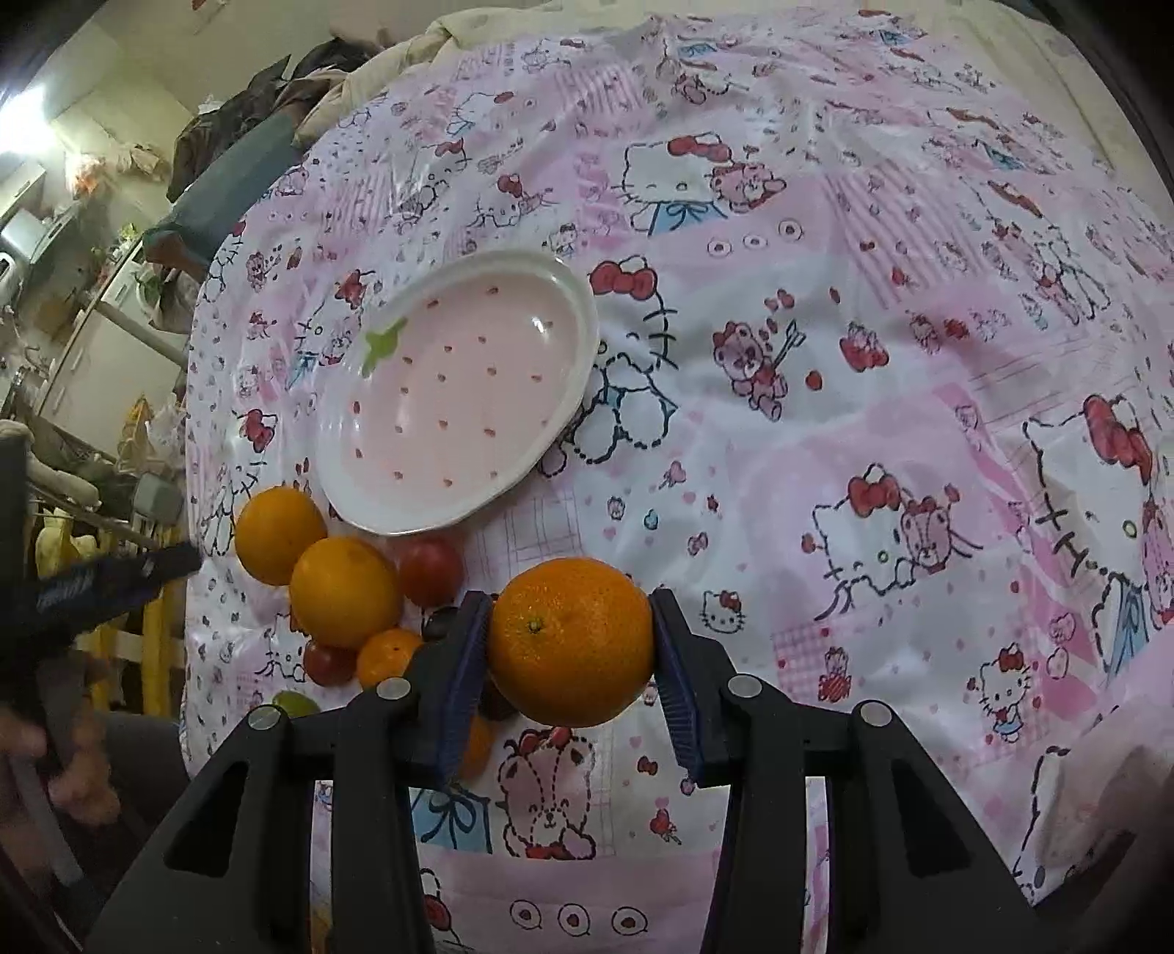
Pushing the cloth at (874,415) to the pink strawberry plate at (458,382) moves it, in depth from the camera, farther
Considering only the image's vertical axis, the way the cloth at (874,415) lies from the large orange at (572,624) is up.
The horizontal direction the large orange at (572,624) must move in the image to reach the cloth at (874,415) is right.
